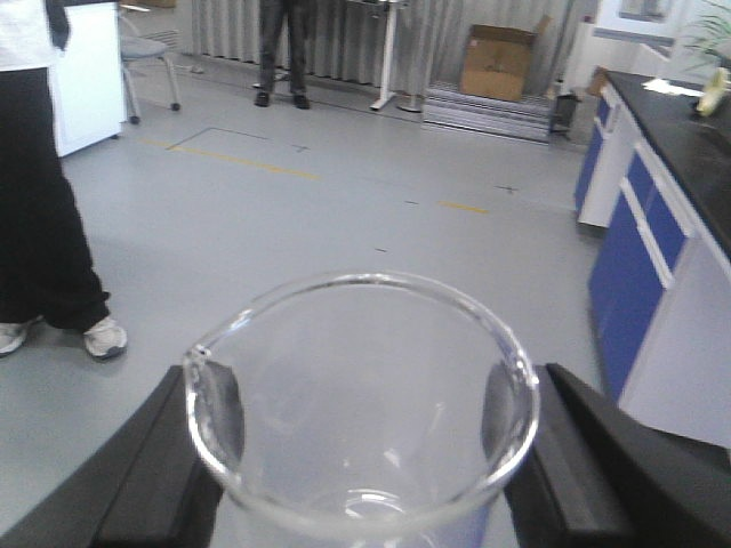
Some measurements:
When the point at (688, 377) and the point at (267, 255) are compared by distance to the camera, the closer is the point at (688, 377).
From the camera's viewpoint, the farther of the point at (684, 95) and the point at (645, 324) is the point at (684, 95).
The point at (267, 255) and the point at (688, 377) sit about 5.0ft from each other.
